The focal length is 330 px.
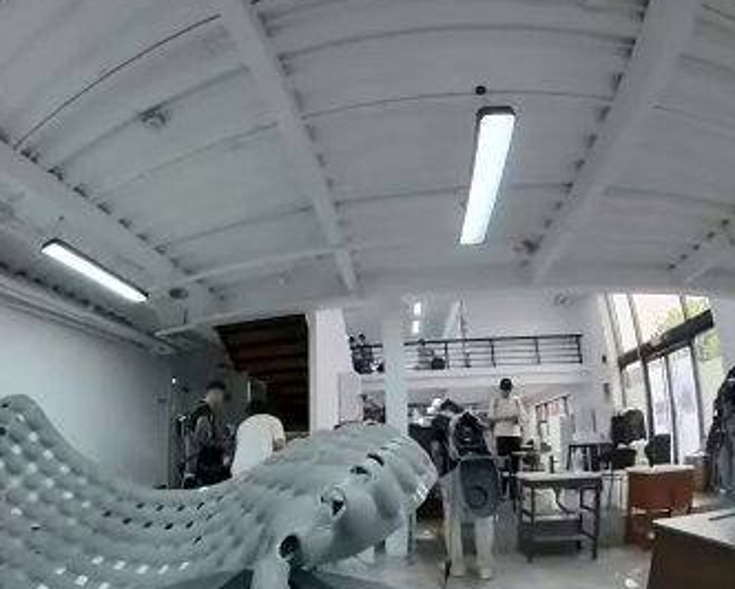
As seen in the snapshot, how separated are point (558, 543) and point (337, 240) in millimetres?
3561

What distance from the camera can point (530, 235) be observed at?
3159mm

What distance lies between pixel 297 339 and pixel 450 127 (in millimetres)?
3020

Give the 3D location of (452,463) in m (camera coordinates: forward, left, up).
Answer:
(2.322, -0.688, -1.209)

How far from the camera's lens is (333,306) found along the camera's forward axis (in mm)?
3688

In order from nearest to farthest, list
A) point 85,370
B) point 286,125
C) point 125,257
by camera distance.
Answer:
point 286,125, point 125,257, point 85,370

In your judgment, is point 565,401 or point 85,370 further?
point 565,401

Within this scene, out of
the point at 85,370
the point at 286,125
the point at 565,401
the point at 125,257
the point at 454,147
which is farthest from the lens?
the point at 565,401

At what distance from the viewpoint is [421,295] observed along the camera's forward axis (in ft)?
11.800

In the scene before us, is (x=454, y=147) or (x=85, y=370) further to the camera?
(x=85, y=370)

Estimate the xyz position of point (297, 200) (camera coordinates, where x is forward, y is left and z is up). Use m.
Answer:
(2.556, 0.494, 0.717)

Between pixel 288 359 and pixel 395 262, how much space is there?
6.392 feet

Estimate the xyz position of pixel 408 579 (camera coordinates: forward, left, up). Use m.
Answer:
(1.972, -0.434, -2.062)

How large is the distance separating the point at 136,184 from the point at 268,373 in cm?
301.2

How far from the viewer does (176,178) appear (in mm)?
2101

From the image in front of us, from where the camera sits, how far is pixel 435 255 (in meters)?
3.427

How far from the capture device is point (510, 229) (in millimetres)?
3066

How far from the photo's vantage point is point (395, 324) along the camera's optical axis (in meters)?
3.456

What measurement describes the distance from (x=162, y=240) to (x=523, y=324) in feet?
18.710

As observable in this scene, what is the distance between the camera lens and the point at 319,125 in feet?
6.514

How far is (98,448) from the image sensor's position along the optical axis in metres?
2.928

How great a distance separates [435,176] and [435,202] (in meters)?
0.288

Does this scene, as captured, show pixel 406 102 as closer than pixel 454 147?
Yes
